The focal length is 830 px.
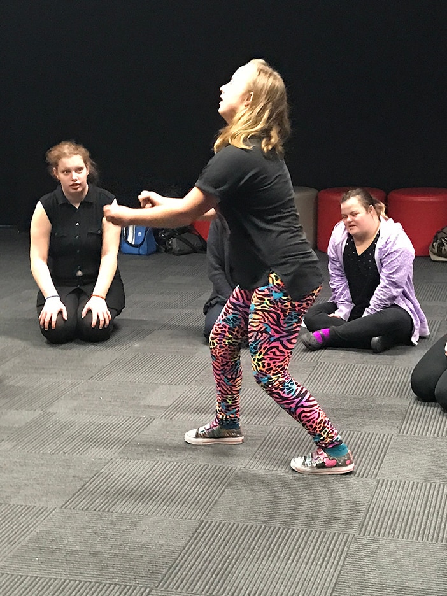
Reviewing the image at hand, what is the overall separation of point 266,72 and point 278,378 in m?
0.87

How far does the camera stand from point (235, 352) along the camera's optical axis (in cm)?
260

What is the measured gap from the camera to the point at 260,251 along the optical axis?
2363mm

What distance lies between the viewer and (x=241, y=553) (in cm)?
211

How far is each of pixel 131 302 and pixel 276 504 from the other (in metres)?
2.55

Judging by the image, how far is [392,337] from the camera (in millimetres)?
3740

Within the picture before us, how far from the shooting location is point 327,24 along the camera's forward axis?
20.1 ft

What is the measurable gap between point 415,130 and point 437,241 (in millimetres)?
1042

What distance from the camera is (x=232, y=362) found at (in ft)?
8.59

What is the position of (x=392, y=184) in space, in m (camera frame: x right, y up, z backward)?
(1.28, 0.86, -6.30)

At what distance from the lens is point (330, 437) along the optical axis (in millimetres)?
2506

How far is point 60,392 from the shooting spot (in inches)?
130

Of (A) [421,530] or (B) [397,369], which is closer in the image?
(A) [421,530]

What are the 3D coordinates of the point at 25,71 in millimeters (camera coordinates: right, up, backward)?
(-1625, 1854, -6824)

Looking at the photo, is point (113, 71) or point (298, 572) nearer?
point (298, 572)

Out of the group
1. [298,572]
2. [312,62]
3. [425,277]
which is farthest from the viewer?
[312,62]

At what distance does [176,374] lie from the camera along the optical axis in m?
3.49

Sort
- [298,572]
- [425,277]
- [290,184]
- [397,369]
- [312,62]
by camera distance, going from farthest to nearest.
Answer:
[312,62] → [425,277] → [397,369] → [290,184] → [298,572]

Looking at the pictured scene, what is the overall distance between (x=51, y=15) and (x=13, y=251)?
6.36 ft

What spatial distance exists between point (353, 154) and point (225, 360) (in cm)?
408

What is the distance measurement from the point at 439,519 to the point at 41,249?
2423 mm

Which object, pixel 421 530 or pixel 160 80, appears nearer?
pixel 421 530

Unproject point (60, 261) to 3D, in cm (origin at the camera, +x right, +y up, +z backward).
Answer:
(-80, 18, -408)
